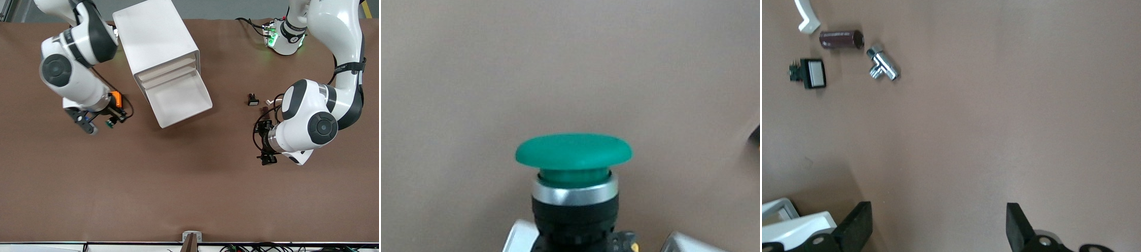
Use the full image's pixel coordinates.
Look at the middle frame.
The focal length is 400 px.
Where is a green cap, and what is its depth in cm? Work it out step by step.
Pixel: (572, 151)
Opposite edges: (516, 160), (627, 160)
Span in the image = 627 - 516 = 111 px
Actual span ~ 3.9 cm
Distance from the camera = focal length * actual span / span in the image = 400 * 3.9 / 111 = 14.1 cm
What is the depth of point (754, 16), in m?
0.408
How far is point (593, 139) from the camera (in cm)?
14.9
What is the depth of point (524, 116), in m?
0.424
